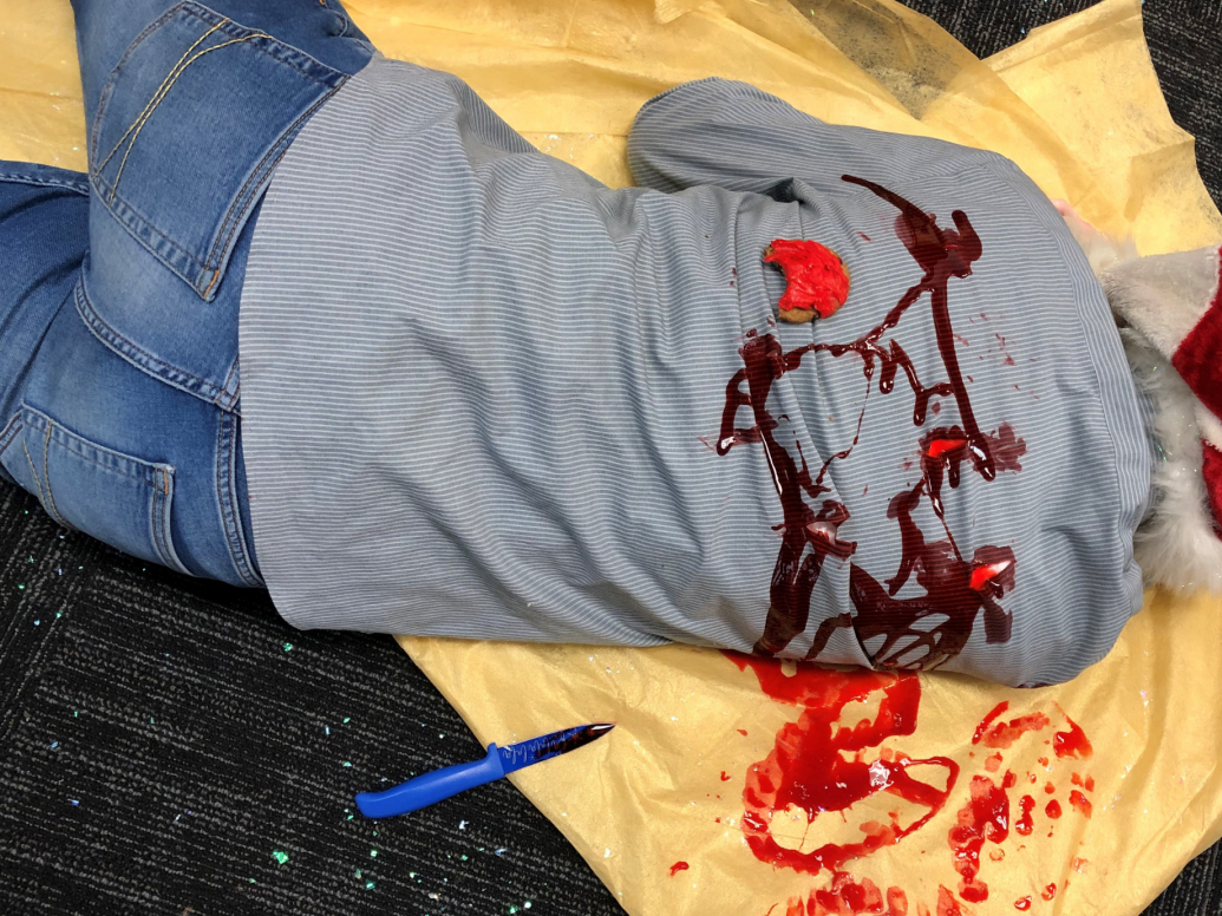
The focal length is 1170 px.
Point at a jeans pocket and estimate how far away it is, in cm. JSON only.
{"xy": [200, 135], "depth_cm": 77.3}
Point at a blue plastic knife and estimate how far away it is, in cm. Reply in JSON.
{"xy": [474, 773], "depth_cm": 97.4}
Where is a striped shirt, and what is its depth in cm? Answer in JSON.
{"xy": [681, 393], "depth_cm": 77.4}
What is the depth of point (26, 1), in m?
1.016
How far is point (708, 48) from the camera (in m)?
1.119
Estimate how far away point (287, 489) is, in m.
0.773
